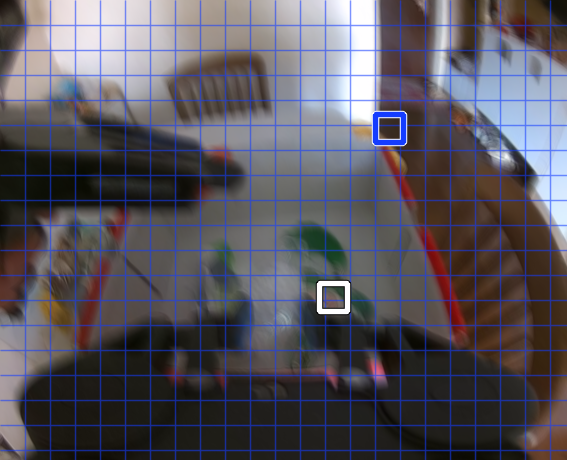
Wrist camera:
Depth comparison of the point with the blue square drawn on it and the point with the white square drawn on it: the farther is the point with the blue square drawn on it.
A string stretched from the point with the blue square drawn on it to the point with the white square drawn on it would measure 1945 mm.
